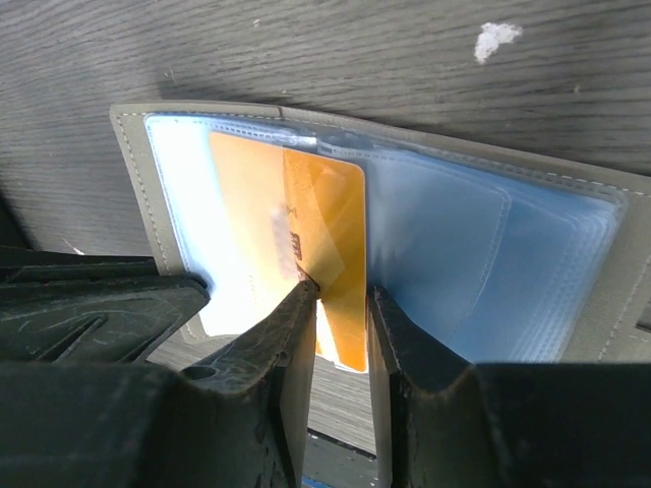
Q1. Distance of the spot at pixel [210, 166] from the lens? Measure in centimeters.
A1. 14.4 centimeters

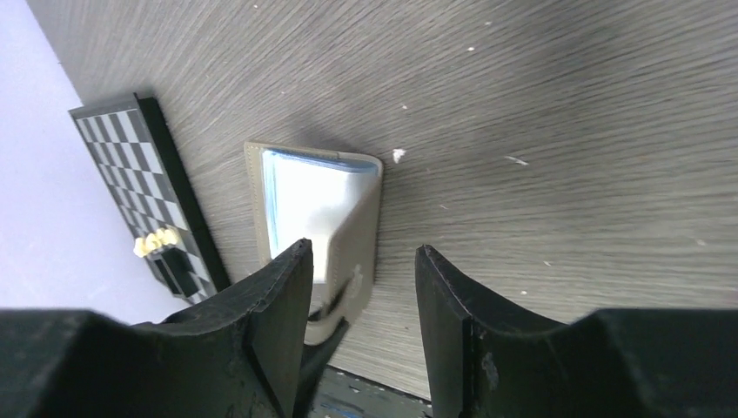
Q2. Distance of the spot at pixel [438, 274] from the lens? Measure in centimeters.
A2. 10.7 centimeters

